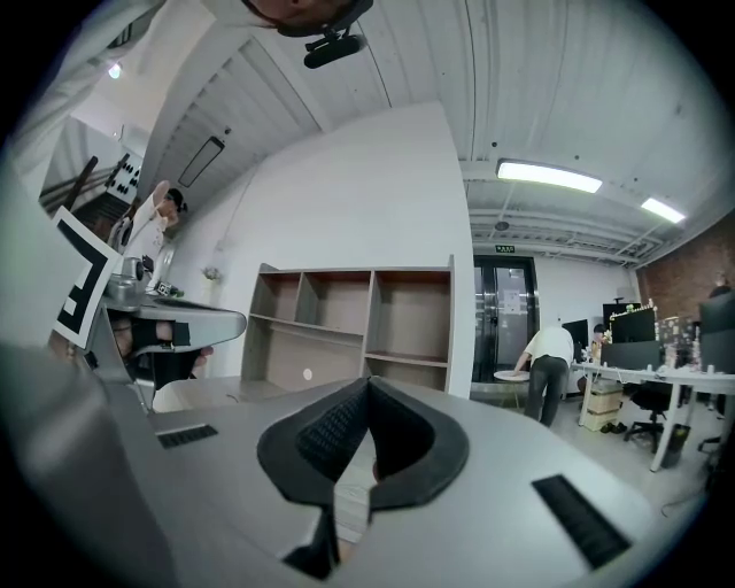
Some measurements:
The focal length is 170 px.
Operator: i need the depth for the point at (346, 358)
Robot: 67.3 centimetres
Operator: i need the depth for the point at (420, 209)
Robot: 72.3 centimetres
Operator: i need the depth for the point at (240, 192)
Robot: 154.6 centimetres
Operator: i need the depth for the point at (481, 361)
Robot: 263.2 centimetres
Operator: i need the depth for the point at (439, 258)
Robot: 64.4 centimetres
